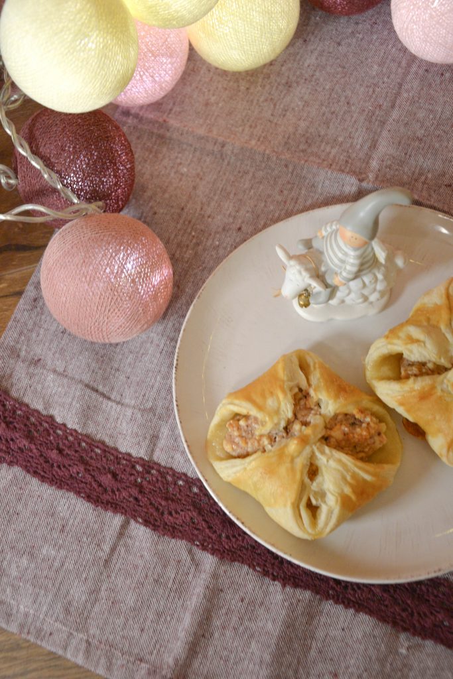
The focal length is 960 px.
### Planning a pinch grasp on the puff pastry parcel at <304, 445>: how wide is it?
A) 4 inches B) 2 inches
A

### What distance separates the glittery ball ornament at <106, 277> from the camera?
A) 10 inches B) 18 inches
B

